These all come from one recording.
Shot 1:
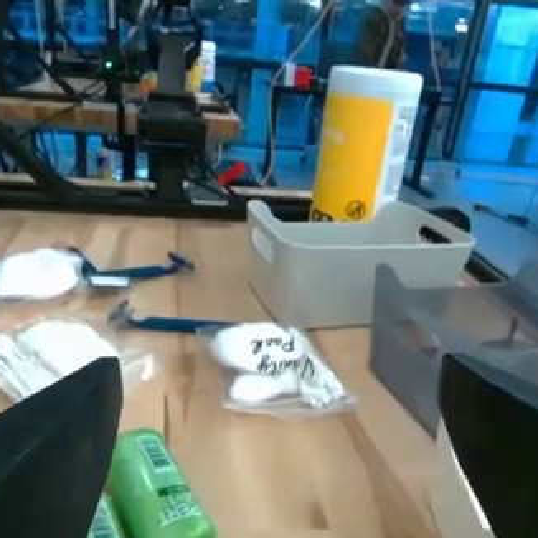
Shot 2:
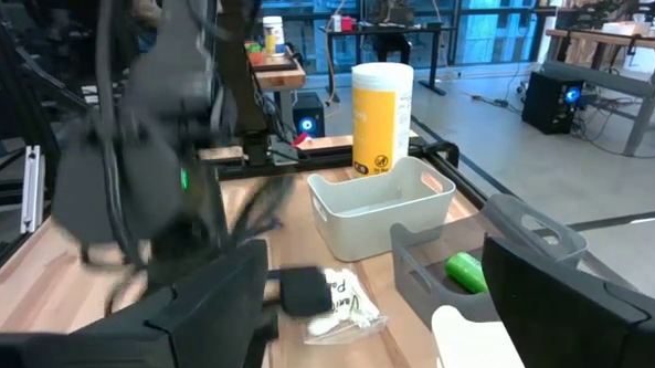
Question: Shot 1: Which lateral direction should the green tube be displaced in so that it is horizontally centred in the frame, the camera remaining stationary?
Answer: right

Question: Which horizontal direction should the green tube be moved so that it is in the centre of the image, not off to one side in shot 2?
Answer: left

